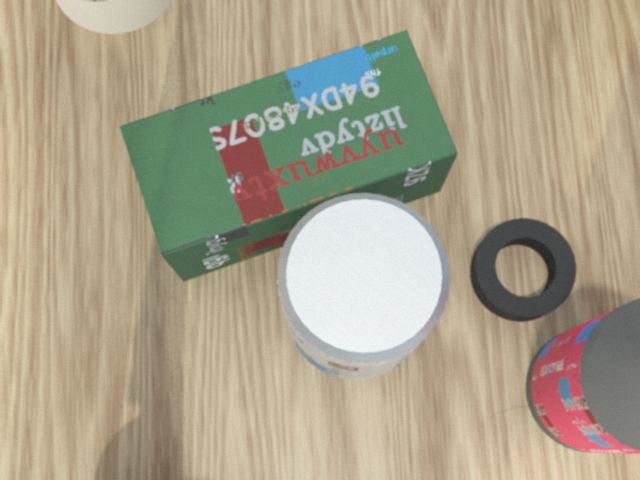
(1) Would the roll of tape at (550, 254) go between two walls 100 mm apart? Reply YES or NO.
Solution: YES.
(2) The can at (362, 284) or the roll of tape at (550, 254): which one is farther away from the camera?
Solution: The roll of tape.
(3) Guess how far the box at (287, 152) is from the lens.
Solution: 438 mm.
